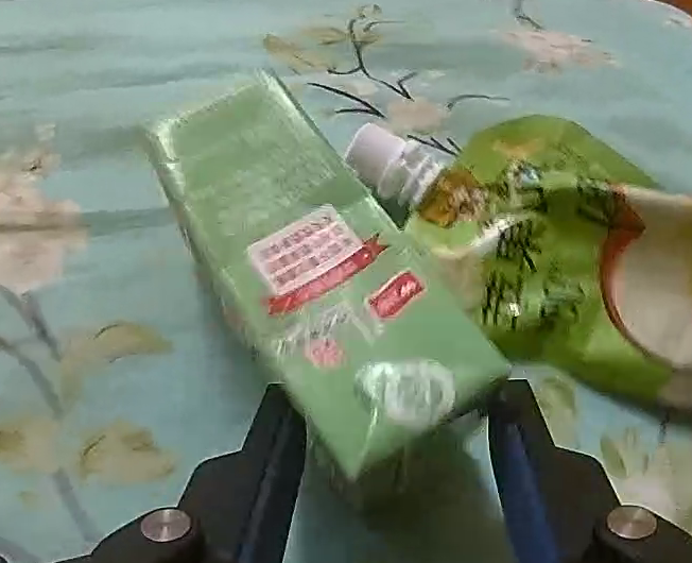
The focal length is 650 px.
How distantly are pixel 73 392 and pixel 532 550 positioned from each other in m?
0.111

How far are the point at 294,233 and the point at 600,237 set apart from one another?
3.30 inches

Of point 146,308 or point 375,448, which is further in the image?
point 146,308

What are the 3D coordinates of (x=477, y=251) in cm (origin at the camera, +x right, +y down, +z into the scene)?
(3.4, -0.8, 17.1)

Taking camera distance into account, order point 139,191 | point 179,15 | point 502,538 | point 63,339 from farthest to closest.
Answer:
point 179,15, point 139,191, point 63,339, point 502,538

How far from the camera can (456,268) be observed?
0.170 meters

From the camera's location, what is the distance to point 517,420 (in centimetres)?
10.2

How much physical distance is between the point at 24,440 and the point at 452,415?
3.88 inches

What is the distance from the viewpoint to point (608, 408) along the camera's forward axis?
15.9 cm

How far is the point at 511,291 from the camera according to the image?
0.167 m

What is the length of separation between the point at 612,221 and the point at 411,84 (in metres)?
0.103

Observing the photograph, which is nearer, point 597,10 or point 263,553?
point 263,553

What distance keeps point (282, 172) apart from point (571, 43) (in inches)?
7.70

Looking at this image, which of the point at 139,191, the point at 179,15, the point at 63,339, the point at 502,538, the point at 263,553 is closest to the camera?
the point at 263,553

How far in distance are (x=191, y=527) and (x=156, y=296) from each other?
0.097 m

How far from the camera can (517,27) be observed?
0.273 meters

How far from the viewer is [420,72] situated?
24.1 centimetres

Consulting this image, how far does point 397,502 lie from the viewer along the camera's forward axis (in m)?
0.140

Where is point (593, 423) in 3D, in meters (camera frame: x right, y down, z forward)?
(0.061, 0.036, 0.155)

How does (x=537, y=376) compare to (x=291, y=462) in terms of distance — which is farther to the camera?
(x=537, y=376)

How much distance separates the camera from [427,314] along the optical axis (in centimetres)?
11.5

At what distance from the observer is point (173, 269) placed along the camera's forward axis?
0.174 meters

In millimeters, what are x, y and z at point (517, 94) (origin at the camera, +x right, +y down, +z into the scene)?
(64, -70, 239)
